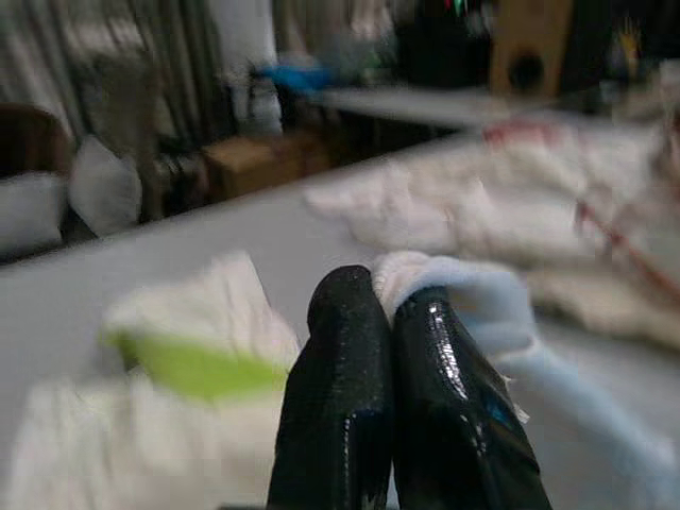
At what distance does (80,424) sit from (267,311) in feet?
0.595

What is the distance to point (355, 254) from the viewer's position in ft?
1.698

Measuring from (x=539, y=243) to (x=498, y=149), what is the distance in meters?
0.354

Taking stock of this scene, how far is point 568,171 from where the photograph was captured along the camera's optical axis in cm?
48.6

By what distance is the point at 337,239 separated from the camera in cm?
55.4

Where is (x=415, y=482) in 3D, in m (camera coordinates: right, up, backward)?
(0.011, -0.033, -0.064)

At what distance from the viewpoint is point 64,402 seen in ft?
1.057

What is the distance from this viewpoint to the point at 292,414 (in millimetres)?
63

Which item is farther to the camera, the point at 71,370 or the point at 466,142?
the point at 466,142

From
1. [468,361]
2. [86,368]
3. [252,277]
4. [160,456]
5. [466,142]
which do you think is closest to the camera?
[468,361]

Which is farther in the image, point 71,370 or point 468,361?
point 71,370

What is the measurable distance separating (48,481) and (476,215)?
0.434 metres

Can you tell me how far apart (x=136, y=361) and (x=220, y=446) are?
13.1 centimetres

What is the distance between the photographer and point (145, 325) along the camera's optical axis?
39.2cm

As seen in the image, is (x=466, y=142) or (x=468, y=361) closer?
(x=468, y=361)

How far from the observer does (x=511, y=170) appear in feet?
1.862

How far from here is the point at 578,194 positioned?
0.454 meters

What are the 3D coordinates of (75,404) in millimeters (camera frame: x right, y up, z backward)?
(-192, -103, -310)

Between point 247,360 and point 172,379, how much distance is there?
5.8 centimetres

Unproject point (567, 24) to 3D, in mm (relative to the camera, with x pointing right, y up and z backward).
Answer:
(546, 574, -1039)

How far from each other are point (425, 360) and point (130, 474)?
0.762ft

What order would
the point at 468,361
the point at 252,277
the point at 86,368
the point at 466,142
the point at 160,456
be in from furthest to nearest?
the point at 466,142
the point at 252,277
the point at 86,368
the point at 160,456
the point at 468,361

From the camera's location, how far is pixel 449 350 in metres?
0.066
